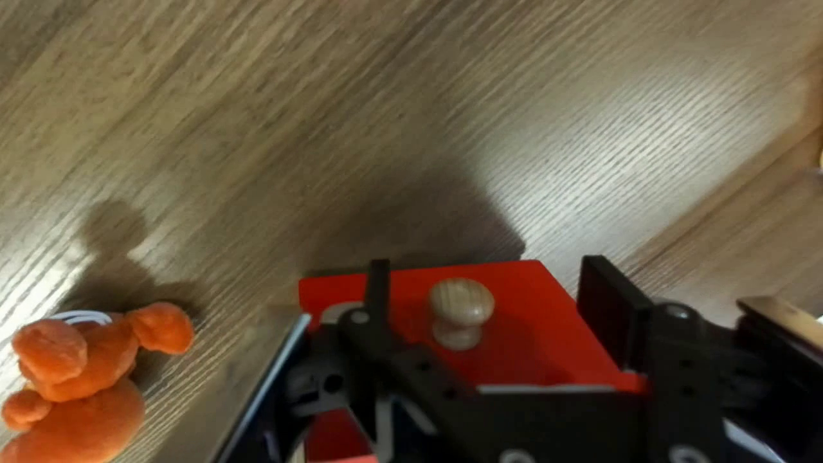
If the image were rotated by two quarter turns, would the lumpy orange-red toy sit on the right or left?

Right

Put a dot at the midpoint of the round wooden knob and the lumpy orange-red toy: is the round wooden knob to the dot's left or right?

Right

